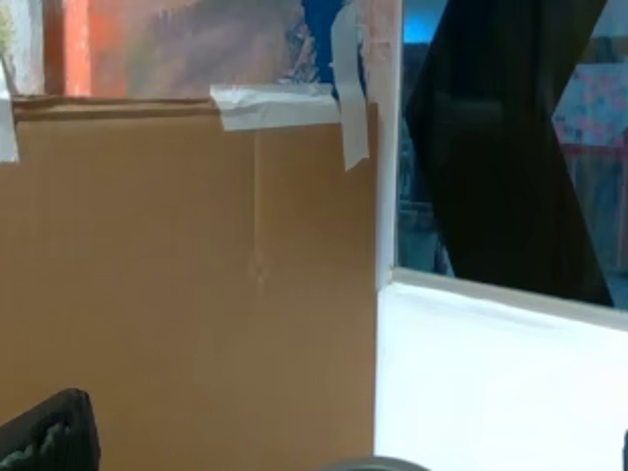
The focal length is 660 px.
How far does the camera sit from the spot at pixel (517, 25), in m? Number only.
0.761

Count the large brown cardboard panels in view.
One

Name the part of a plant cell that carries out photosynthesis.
The chloroplast

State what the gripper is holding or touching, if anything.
Nothing visible

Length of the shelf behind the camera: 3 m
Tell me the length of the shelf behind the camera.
The shelf behind the camera is 3 m long.

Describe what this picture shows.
A large piece of brown cardboard is taped up beside a white panel with a dark glass pane above it, and a dark gripper part shows at the lower left.

